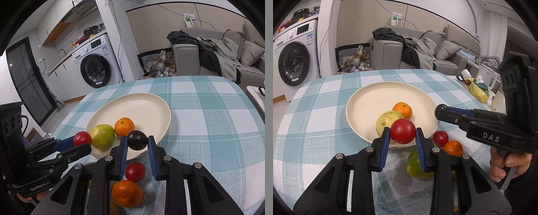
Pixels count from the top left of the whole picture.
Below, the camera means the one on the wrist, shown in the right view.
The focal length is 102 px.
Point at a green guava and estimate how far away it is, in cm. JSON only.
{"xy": [387, 121], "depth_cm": 14.4}
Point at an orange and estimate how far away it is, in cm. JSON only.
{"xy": [402, 110], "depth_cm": 18.9}
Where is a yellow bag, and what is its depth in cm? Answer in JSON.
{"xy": [479, 91], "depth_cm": 50.6}
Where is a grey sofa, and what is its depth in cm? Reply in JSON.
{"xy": [389, 53], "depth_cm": 80.3}
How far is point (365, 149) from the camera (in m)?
0.077
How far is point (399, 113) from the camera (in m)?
0.161
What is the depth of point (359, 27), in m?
1.047
